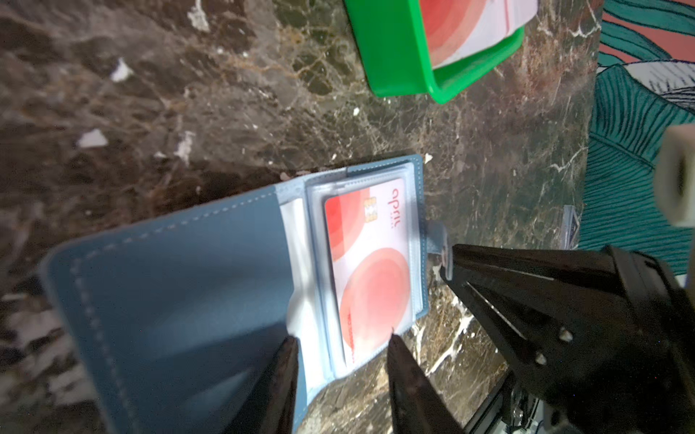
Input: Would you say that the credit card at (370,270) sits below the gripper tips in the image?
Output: No.
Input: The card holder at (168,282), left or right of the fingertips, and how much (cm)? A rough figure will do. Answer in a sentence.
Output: Taken left-right from the claw, the card holder at (168,282) is located 5 centimetres to the left.
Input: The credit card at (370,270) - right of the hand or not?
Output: Yes
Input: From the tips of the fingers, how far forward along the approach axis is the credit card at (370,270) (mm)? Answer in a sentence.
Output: The along-axis distance from the fingertips to the credit card at (370,270) works out to 35 millimetres.
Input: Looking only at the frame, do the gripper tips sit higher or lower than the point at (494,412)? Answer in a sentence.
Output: The gripper tips are higher in the frame.
